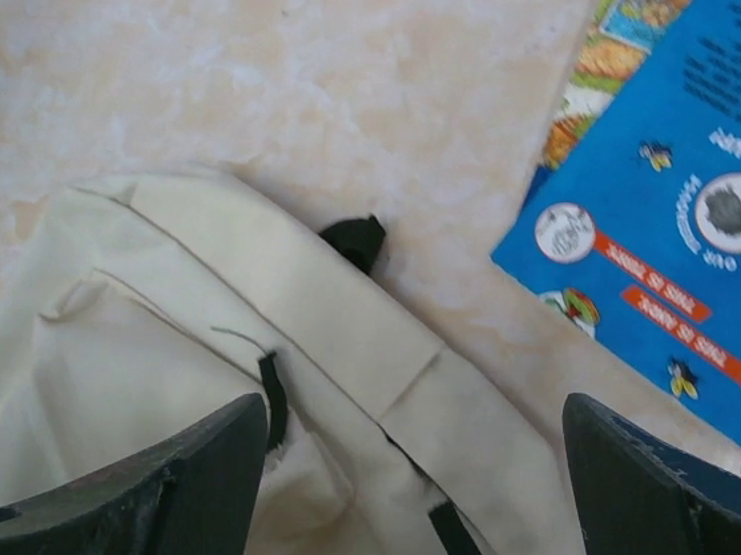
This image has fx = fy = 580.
At what distance from the camera does the bag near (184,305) appear? Use cm. Answer in JSON. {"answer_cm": 28.4}
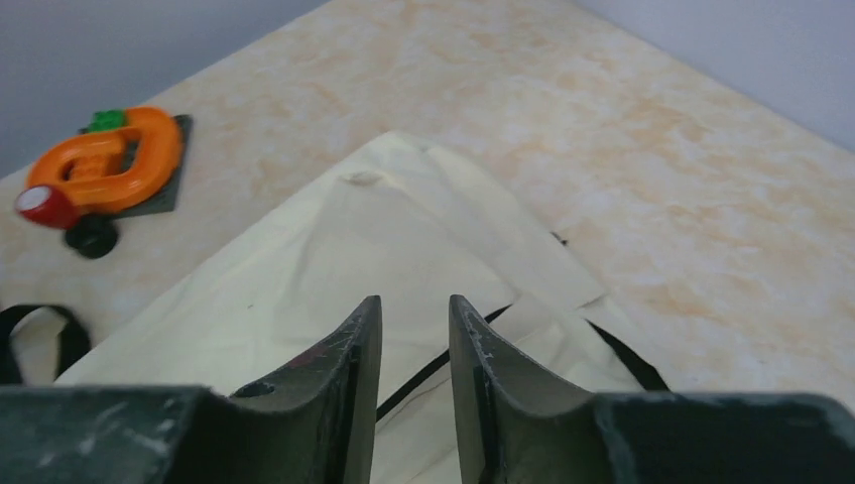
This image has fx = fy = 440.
At what distance from the camera does the thin black strap near (76,343) appear? Use cm. Answer in JSON. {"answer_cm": 37.2}
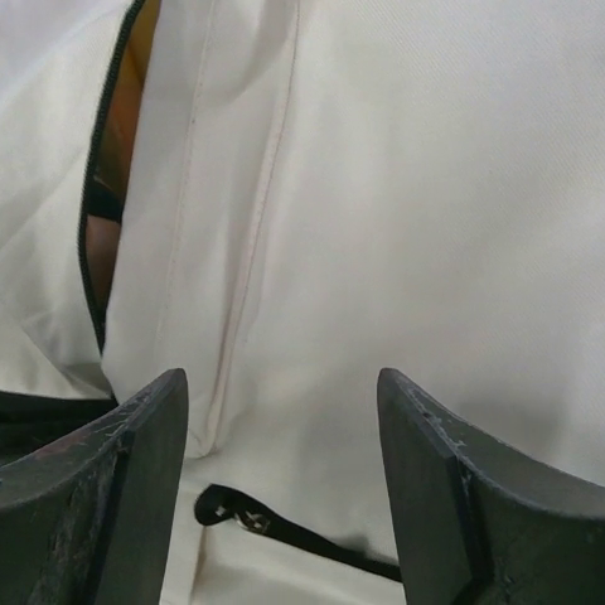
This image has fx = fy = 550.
At what distance from the camera does the zipper near (87,192) appear? Use cm. Answer in JSON. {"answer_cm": 19.6}
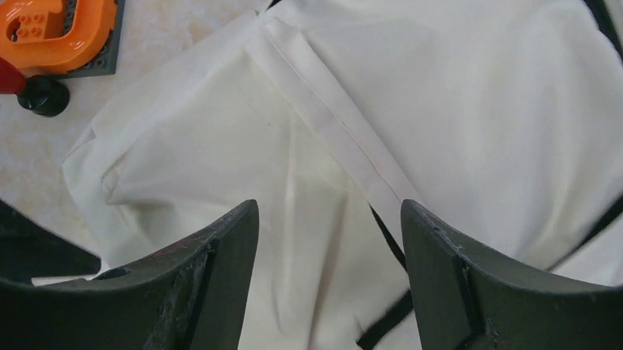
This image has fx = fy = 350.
At what distance from the camera does the orange toy near (41,49) appear? Use cm. Answer in JSON. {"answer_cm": 36.0}
